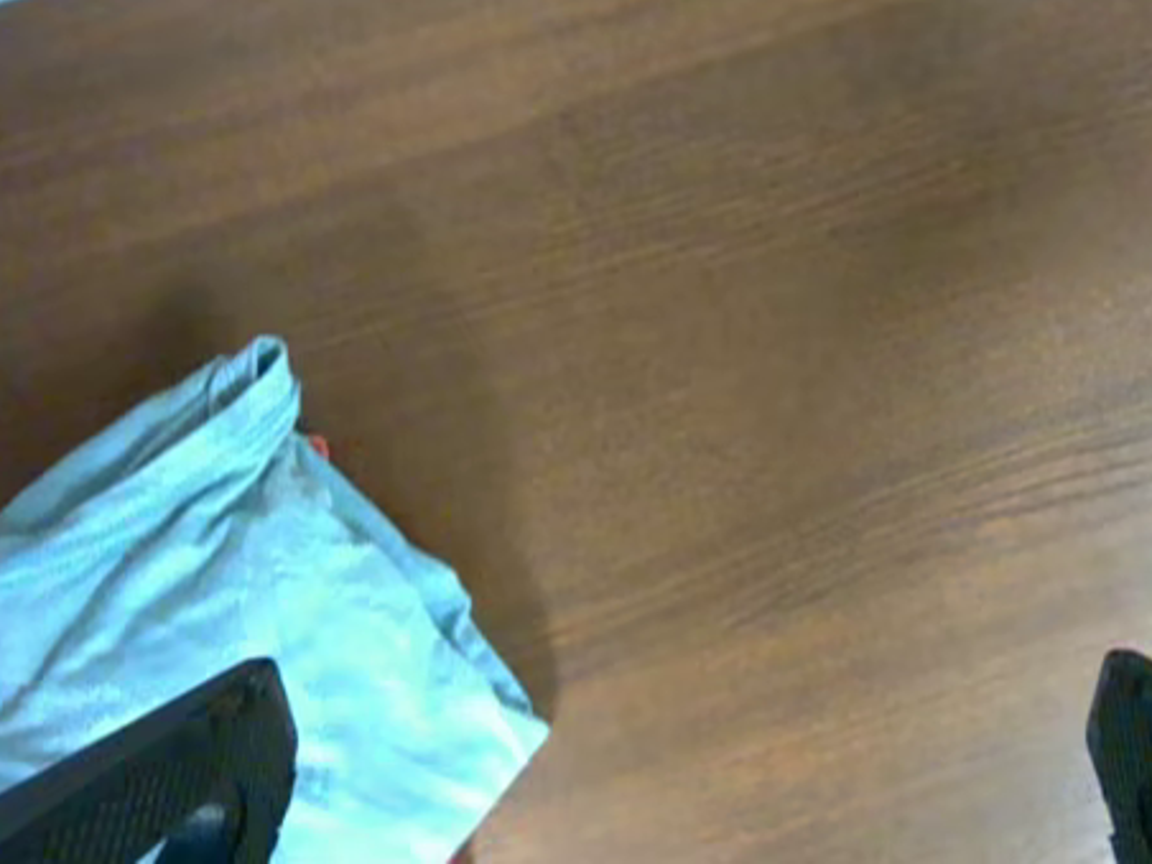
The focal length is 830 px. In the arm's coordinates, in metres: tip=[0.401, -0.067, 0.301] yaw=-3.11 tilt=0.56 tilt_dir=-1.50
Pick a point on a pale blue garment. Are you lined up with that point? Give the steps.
Pale blue garment: at (194, 554)
Where the gripper would land: (708, 544)
Gap right in the picture: about -0.189 m
Gap up in the picture: about -0.001 m
Picture right, in the arm's axes = (cos(yaw), sin(yaw)) = (cos(-3.11), sin(-3.11)) = (-1.000, -0.032)
Picture up, in the arm's axes = (-sin(yaw), cos(yaw)) = (0.032, -1.000)
Move = gap right * picture right + gap up * picture up = -0.189 * (-1.000, -0.032) + (-0.001) * (0.032, -1.000) = (0.189, 0.007) m
New position = tip + move = (0.401, -0.067) + (0.189, 0.007) = (0.590, -0.060) m
Length of the move = sqrt(0.189^2 + 0.007^2) = 0.189 m
Lined up (within 0.02 m)? 0.189 >= 0.02, so no
